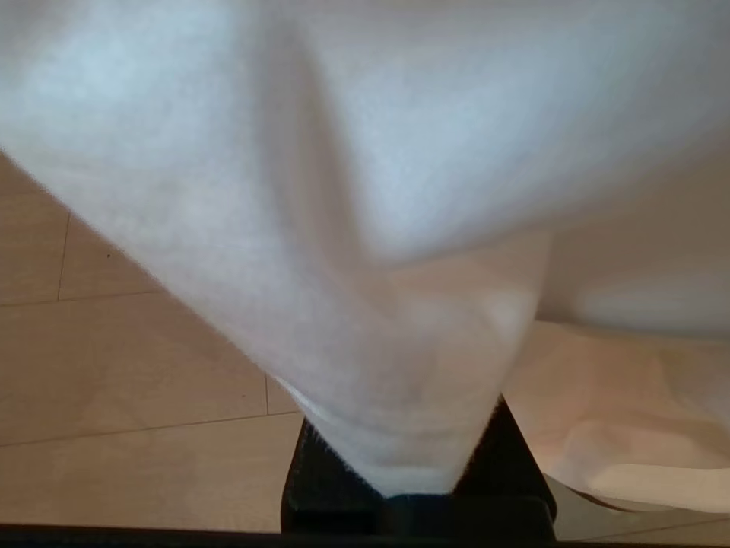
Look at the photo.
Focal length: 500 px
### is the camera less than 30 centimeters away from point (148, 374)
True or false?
false

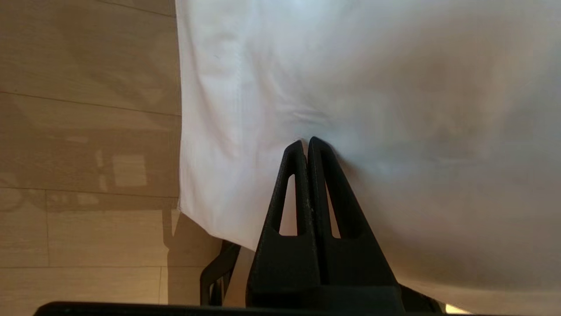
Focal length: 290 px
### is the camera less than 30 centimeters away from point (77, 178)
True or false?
false

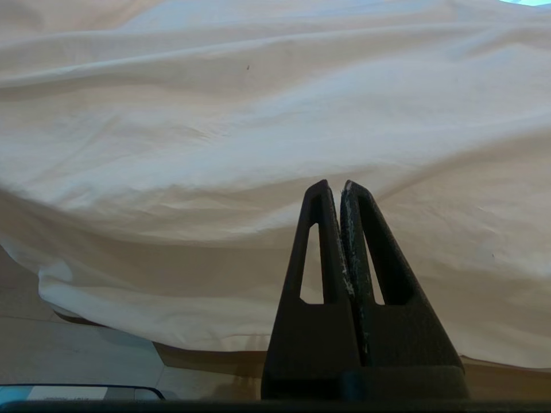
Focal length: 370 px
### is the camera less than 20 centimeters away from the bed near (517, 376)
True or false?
false

